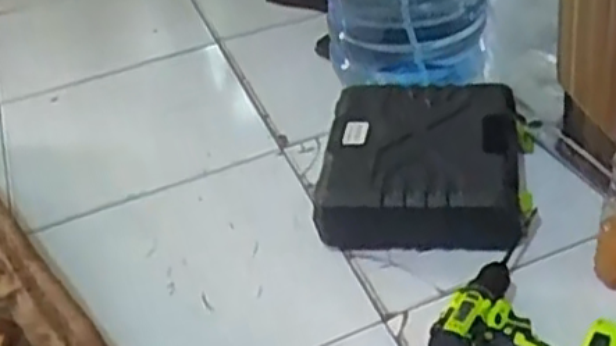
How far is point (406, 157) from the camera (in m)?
1.13
